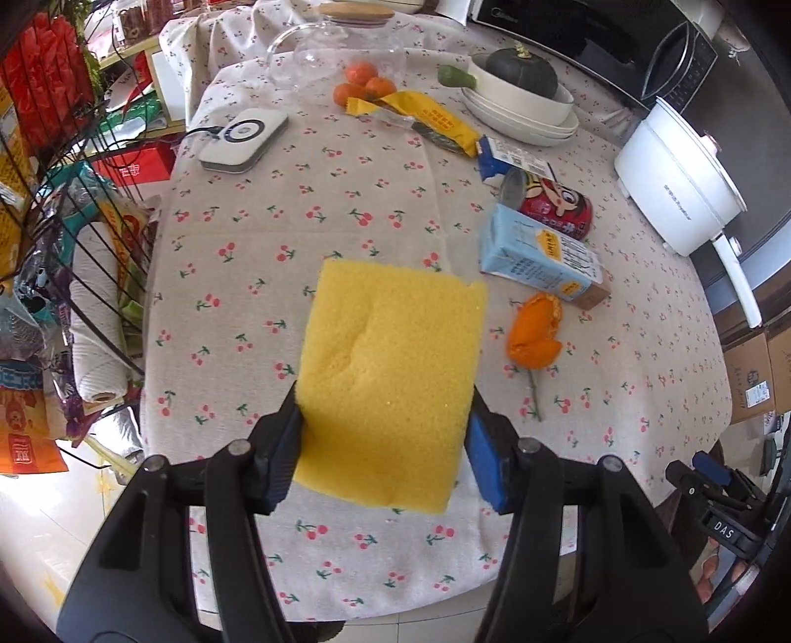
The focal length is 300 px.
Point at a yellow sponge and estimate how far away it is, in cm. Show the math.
Location: (391, 344)
Endpoints: (299, 373), (471, 400)
Apparent span = sqrt((471 - 299)**2 + (400 - 373)**2) = 174 px
Real span ~ 5.9 cm
Depth = focal length * real span / apparent span = 300 * 5.9 / 174 = 10.2 cm
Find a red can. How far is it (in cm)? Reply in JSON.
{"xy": [548, 202], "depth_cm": 21.9}
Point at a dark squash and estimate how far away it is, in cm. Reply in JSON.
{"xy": [520, 68], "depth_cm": 25.3}
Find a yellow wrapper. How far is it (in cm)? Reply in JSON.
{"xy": [410, 103], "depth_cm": 28.2}
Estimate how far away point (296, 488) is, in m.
0.149
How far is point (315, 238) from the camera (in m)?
0.216
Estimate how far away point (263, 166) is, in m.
0.237
